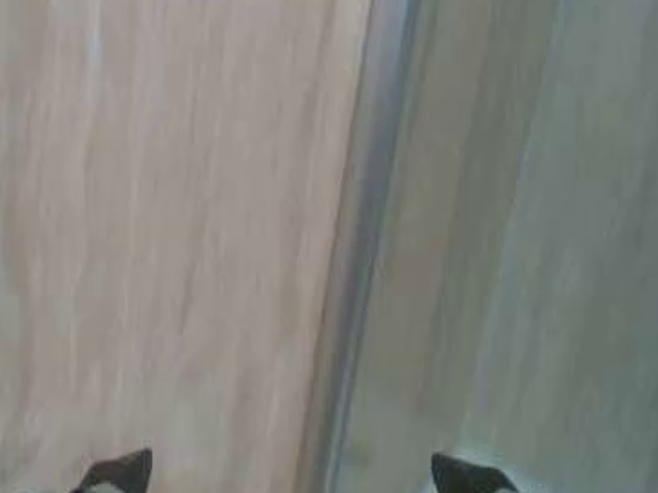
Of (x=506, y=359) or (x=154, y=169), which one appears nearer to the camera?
(x=154, y=169)

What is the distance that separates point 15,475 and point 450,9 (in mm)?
524

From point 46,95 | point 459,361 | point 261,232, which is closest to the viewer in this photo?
point 46,95

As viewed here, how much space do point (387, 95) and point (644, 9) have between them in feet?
0.787

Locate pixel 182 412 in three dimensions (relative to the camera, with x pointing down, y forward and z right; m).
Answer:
(0.114, 0.524, -0.135)

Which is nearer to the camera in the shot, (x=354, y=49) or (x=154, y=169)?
(x=154, y=169)

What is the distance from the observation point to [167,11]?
1.341 ft

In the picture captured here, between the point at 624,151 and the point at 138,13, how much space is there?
43.8cm

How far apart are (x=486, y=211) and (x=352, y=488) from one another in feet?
0.997

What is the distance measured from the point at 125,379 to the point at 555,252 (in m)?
0.417

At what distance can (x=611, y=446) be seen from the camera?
1.941 ft

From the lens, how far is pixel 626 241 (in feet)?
1.881

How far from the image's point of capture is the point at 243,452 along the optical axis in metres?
0.632

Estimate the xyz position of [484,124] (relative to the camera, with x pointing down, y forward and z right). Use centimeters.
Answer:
(-9.3, 62.7, 15.7)

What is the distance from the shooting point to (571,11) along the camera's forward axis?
0.582 metres

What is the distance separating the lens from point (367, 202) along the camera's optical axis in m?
0.678

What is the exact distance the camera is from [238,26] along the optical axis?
47.2 cm

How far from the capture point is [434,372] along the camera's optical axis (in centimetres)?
67.2

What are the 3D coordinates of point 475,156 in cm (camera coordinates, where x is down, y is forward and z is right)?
(-6.9, 63.5, 15.0)

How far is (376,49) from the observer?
2.134ft

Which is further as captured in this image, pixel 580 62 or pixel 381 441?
pixel 381 441

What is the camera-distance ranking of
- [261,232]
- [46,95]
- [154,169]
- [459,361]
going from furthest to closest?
[459,361]
[261,232]
[154,169]
[46,95]

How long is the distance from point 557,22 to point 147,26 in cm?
39.2
